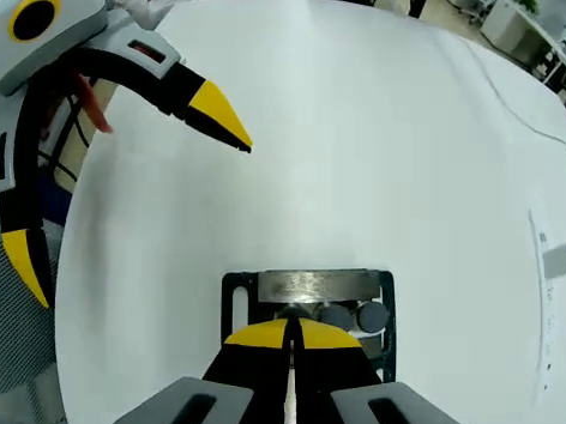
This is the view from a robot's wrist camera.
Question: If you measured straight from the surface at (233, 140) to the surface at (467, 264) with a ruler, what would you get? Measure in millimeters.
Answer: 242 millimetres.

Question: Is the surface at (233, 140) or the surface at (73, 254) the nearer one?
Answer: The surface at (233, 140).

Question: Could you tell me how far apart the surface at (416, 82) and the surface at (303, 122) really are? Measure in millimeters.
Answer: 197 millimetres.

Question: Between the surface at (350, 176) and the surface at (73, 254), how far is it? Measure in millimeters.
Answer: 282 millimetres.

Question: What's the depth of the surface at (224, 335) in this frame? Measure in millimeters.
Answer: 172 millimetres.

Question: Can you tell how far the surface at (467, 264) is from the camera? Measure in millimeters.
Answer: 204 millimetres.

